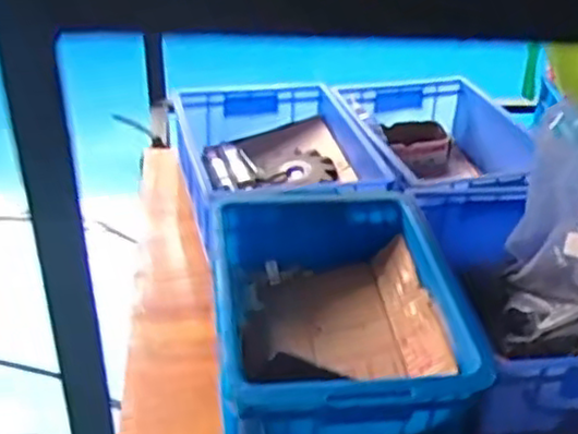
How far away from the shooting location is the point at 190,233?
130.2cm

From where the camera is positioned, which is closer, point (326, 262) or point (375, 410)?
point (375, 410)

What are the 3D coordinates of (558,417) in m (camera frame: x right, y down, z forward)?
(0.322, 0.239, 0.891)

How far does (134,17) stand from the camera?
0.480 metres

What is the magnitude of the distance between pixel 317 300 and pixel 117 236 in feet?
2.004

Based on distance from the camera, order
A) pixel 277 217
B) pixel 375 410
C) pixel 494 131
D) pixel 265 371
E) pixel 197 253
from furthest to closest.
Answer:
pixel 494 131 > pixel 197 253 > pixel 277 217 > pixel 265 371 > pixel 375 410

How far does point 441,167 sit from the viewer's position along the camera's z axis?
1.510m

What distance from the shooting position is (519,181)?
1241 millimetres

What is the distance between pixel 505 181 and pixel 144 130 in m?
0.778

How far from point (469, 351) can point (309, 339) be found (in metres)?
0.237

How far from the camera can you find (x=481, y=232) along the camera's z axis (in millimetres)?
1199

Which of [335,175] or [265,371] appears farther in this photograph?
[335,175]

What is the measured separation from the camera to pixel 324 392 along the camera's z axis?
0.797 meters

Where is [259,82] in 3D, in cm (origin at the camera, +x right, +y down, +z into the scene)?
(-6.0, -27.0, 154.9)

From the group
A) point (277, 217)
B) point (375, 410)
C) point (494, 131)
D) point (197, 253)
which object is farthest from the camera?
point (494, 131)

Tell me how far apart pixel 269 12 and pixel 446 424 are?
574 millimetres

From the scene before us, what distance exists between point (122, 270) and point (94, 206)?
0.150 m

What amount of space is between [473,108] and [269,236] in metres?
0.665

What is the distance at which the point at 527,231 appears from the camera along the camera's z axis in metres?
1.140

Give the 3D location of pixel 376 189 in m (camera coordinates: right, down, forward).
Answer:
(0.135, -0.043, 1.167)

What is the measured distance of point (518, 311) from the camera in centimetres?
107.9

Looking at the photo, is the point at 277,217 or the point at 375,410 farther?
the point at 277,217

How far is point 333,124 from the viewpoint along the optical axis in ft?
4.752
